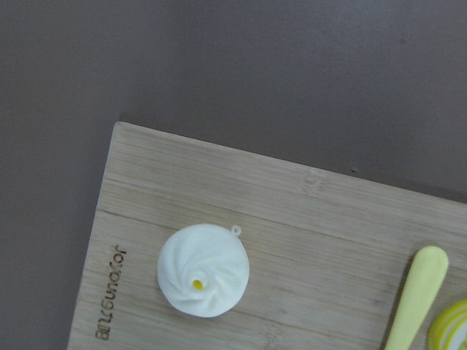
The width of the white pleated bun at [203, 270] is 2.3 inches.
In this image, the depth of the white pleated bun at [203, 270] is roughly 7.9 inches.
